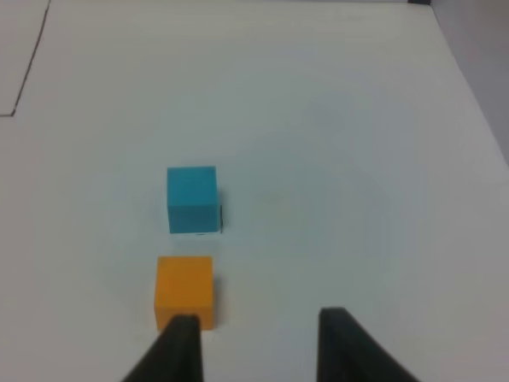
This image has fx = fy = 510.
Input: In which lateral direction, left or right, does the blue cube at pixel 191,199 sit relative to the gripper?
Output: It's left for the blue cube at pixel 191,199.
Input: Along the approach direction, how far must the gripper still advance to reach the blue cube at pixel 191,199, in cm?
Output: 27.6 centimetres forward.
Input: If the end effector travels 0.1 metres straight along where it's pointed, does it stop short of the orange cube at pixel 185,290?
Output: yes
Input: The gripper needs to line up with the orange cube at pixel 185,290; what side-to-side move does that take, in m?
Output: Looks like 0.037 metres to the left.
